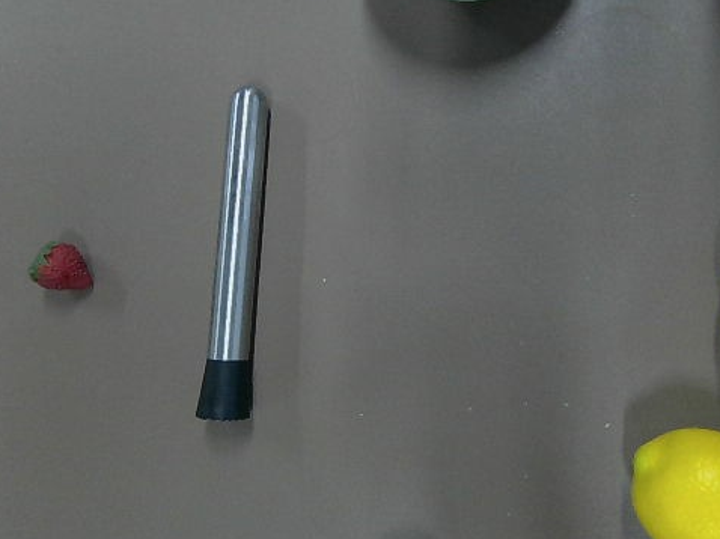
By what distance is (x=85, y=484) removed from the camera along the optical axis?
46.9cm

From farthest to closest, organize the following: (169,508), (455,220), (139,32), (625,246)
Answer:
(139,32)
(169,508)
(455,220)
(625,246)

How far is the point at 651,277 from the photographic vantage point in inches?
15.14

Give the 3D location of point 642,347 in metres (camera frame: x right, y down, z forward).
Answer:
(0.158, 0.043, 0.383)

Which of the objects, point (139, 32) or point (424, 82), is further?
point (139, 32)

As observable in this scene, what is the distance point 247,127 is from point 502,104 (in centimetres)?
15.8

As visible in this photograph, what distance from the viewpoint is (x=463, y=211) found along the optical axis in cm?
41.6

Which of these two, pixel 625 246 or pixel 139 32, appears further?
pixel 139 32

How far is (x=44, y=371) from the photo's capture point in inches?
19.08

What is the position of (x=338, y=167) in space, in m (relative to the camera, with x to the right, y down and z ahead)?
(-0.014, -0.064, 0.439)

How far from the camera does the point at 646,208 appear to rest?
1.271 ft

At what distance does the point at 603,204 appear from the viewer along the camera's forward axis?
394 millimetres

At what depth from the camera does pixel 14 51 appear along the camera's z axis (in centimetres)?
51.2

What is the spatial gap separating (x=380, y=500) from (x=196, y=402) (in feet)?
0.431

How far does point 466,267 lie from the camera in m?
0.413

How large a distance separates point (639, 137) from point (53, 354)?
0.401 metres

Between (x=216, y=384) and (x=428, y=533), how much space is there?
151 millimetres

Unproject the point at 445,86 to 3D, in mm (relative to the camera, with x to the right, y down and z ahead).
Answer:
(53, -113, 424)

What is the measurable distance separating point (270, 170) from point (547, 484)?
253 millimetres

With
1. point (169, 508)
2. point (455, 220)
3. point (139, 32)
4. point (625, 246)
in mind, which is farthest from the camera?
point (139, 32)

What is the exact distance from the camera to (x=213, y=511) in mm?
444

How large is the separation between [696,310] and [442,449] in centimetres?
16.4

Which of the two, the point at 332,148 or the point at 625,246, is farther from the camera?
the point at 332,148
